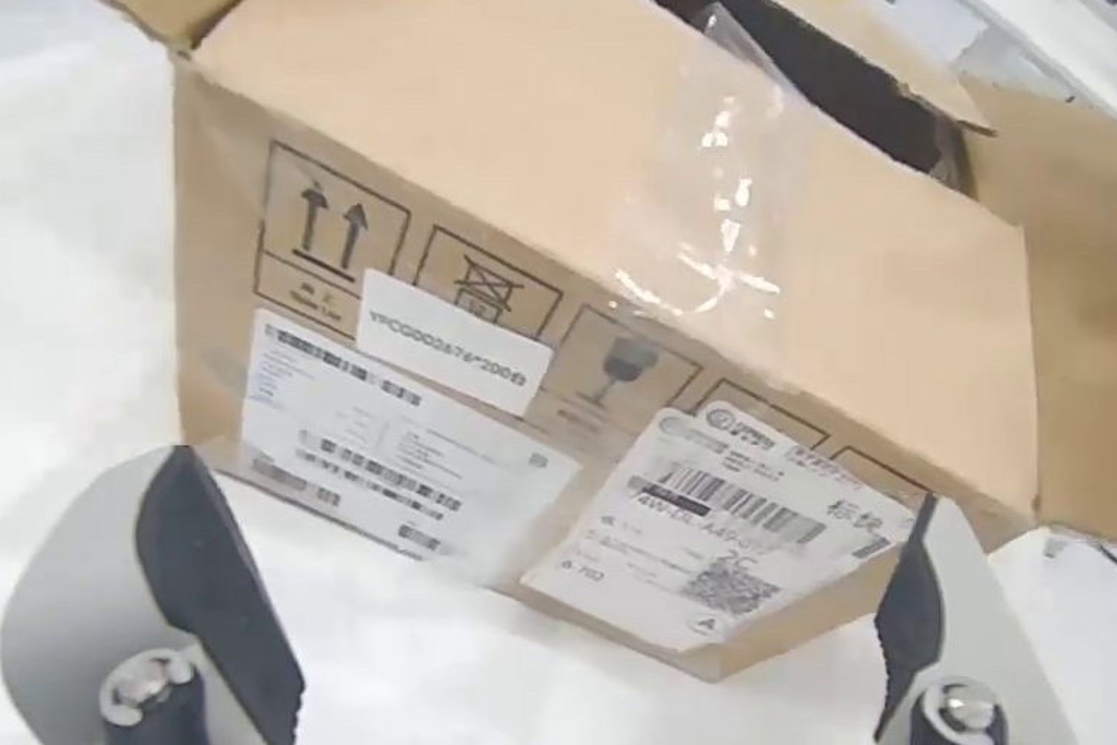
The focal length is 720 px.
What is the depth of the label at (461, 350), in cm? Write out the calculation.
Real size ≈ 5.0 cm
Edges: (361, 308), (539, 383)
Apparent size = √((539 − 361)² + (383 − 308)²) = 193 px
Depth = focal length × real size / apparent size = 720 × 5.0 / 193 = 18.7 cm
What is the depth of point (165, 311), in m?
0.292
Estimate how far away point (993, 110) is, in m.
0.308
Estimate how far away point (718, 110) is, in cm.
21.2
